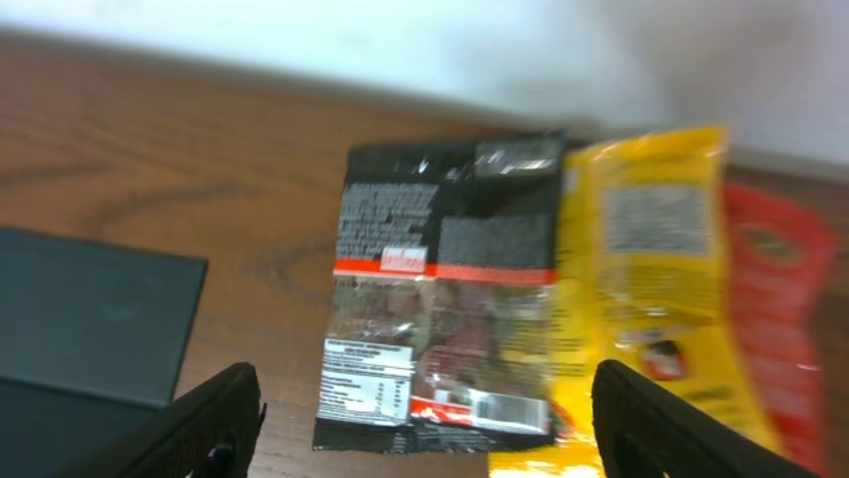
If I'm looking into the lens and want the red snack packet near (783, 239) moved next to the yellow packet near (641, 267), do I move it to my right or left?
right
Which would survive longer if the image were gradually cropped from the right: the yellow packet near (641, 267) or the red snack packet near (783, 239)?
the yellow packet
